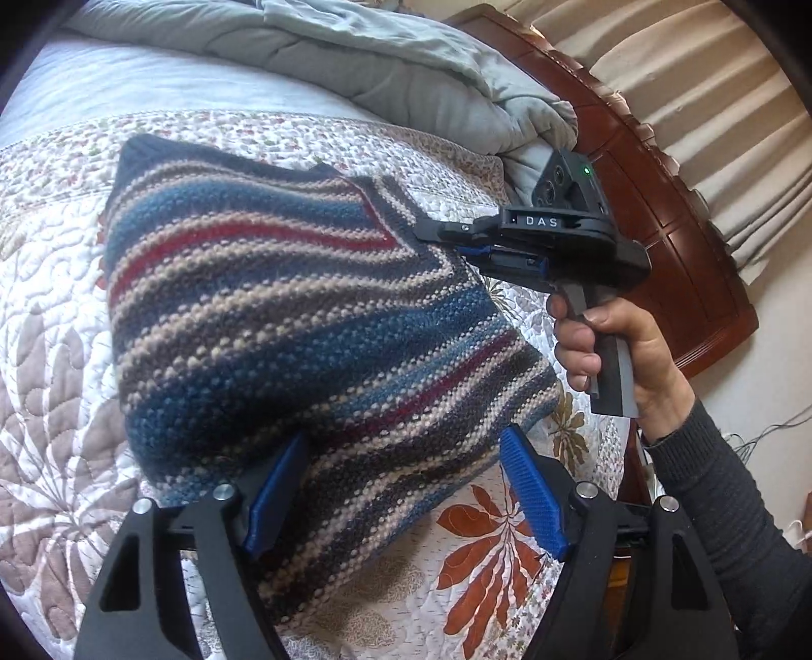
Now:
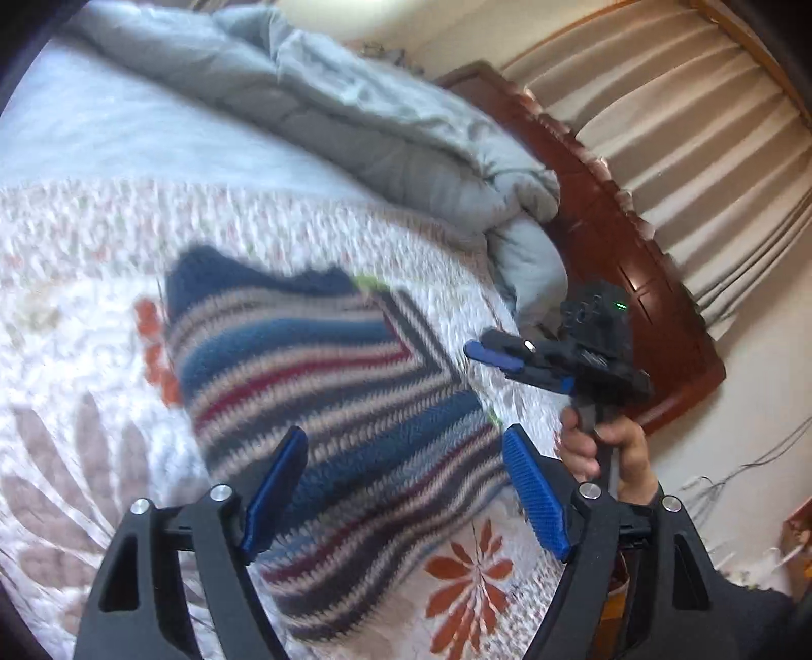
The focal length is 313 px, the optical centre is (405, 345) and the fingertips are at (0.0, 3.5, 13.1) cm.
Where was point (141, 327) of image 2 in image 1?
[100, 236]
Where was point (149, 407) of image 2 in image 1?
[95, 313]
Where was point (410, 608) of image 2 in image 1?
[417, 576]
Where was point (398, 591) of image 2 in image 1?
[401, 550]
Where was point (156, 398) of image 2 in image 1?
[103, 303]
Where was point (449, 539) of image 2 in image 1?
[471, 481]
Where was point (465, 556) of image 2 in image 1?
[491, 505]
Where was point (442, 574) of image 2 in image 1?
[461, 529]
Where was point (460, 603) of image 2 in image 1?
[483, 568]
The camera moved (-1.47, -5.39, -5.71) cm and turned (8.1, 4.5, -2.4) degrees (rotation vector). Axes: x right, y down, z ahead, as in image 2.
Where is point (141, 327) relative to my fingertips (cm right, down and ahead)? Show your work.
Match in image 1: (100, 236)
Lens distortion: too large to triangulate
Depth by eye ~ 17.9 cm
Right of the camera ~ -20.6 cm
Down from the camera ~ -1.4 cm
Offset = (right, down, depth) - fingertips = (-20.6, -1.4, 17.9) - (0.0, 3.5, 13.1) = (-20.6, -4.9, 4.8) cm
Would the fingertips close on that exact spot? no
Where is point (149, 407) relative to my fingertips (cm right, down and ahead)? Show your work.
Match in image 1: (95, 313)
Lens distortion: too large to triangulate
Depth by eye ~ 15.8 cm
Right of the camera ~ -17.6 cm
Down from the camera ~ 4.2 cm
Offset = (right, down, depth) - fingertips = (-17.6, 4.2, 15.8) - (0.0, 3.5, 13.1) = (-17.6, 0.7, 2.7) cm
Would the fingertips close on that exact spot? no
